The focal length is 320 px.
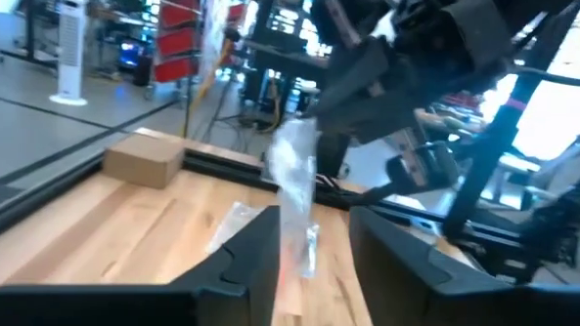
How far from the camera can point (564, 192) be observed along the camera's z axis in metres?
0.704

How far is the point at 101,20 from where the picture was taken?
3569 millimetres

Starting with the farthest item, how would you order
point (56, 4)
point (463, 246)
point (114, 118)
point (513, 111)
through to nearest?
point (56, 4) → point (114, 118) → point (463, 246) → point (513, 111)

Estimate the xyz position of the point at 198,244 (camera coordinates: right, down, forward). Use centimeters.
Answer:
(-12.9, 11.5, 44.1)

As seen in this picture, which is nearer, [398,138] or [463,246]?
[398,138]

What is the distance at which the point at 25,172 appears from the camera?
170.5 centimetres

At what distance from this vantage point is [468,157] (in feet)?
2.184

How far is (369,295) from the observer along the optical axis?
86 millimetres

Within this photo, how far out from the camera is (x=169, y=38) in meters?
3.450

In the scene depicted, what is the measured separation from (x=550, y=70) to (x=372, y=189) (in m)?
0.391

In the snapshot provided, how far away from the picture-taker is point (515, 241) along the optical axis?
744 millimetres

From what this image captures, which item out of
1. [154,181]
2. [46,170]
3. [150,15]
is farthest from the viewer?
[150,15]

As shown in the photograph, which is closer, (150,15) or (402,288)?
(402,288)

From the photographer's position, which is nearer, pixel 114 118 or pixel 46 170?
pixel 46 170

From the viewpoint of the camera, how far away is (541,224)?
0.729 metres

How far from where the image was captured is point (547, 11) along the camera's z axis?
231 mm

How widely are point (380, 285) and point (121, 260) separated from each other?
381 mm

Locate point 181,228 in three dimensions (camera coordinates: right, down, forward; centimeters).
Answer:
(-16.0, 9.7, 46.4)

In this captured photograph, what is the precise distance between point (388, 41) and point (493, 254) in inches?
27.00

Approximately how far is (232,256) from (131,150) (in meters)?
0.544

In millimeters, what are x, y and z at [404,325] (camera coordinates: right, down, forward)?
(25, 35, 67)

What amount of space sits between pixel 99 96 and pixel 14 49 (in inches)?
45.08

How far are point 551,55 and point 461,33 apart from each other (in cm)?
50.2
